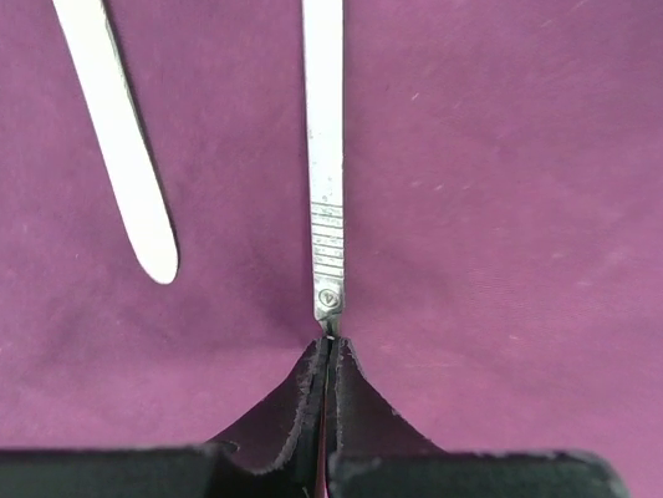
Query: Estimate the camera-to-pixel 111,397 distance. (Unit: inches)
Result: 6.3 inches.
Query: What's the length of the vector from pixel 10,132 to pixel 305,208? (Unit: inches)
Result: 2.8 inches.
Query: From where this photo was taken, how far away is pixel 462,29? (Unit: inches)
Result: 4.4 inches.
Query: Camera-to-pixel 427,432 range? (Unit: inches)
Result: 7.4 inches.
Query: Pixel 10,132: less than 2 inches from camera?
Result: Nope.
